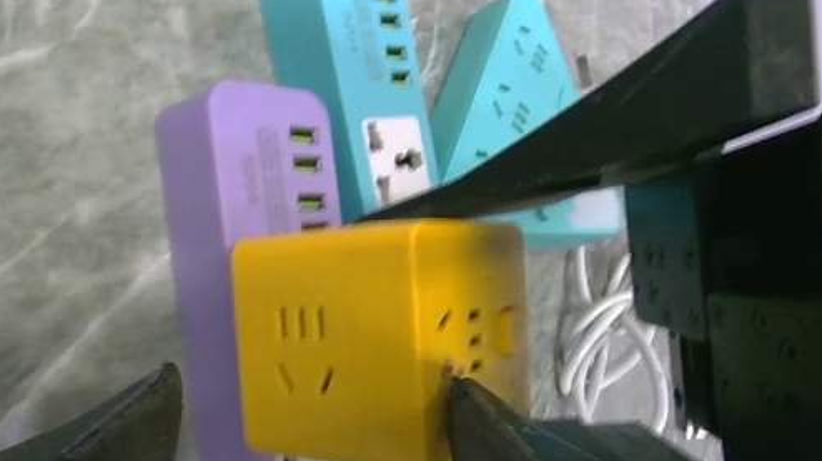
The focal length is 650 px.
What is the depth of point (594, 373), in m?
0.407
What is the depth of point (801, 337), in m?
0.110
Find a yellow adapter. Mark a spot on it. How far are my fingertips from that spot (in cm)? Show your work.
Where the fingertips would meet: at (313, 388), depth ≈ 14.9 cm
Yellow adapter: at (361, 318), depth ≈ 15.0 cm
Forward = object depth − fingertip depth = 15.0 − 14.9 = 0.1 cm
Right of the fingertips ≈ 1.1 cm
Down from the fingertips ≈ -1.6 cm
Straight-line distance = √(forward² + right² + down²) = √(0.1² + 1.1² + (-1.6)²) = 1.9 cm
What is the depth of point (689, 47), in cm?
10.5
